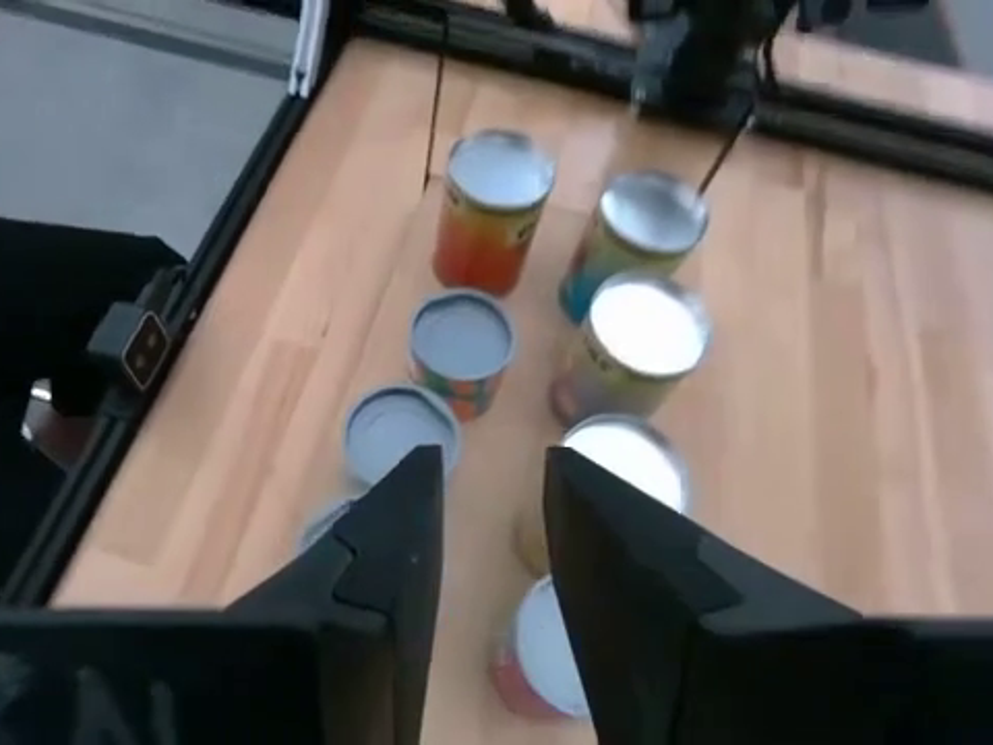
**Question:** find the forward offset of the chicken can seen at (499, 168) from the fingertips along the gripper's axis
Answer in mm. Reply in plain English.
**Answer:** 336 mm in the pointing direction.

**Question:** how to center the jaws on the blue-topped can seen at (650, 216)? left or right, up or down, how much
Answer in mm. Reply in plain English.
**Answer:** Just 121 mm right and 2 mm up.

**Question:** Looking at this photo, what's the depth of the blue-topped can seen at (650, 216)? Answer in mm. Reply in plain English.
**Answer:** Roughly 406 mm.

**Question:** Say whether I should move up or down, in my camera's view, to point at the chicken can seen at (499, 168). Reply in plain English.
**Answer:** Camera frame says up.

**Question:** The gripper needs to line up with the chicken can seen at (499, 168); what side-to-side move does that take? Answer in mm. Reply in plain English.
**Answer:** Close to 30 mm right.

